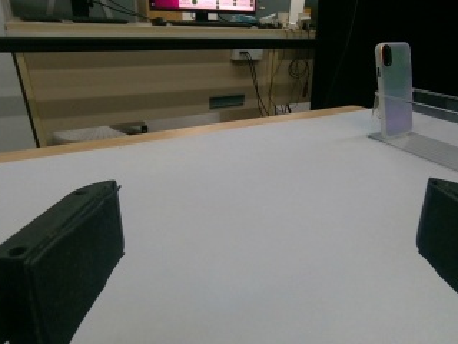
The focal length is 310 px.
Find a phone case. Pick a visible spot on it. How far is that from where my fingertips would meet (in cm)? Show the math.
Where the fingertips would meet: pixel (263, 192), depth ≈ 11.4 cm
Phone case: pixel (391, 86), depth ≈ 48.0 cm
Forward = object depth - fingertip depth = 48.0 - 11.4 = 36.6 cm
Right of the fingertips ≈ 23.0 cm
Down from the fingertips ≈ -14.0 cm
Total distance = sqrt(forward^2 + right^2 + down^2) = sqrt(36.6^2 + 23.0^2 + (-14.0)^2) = 45.4 cm
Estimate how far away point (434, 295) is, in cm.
21.3
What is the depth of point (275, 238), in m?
0.27
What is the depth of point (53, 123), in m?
1.33
